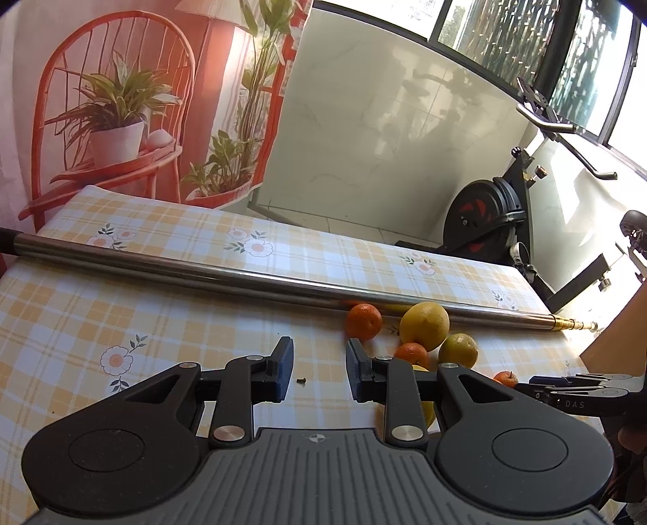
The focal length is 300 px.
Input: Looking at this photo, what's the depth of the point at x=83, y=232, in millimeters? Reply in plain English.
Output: The point at x=83, y=232 appears at a camera distance of 311 mm.
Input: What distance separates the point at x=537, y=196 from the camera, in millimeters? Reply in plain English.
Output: The point at x=537, y=196 appears at a camera distance of 1133 mm.
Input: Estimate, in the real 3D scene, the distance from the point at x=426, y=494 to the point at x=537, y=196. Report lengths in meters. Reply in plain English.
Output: Going straight from the point at x=426, y=494 to the point at x=537, y=196 covers 1.558 m.
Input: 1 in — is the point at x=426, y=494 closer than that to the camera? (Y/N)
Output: N
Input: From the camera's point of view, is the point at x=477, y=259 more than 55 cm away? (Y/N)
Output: Y
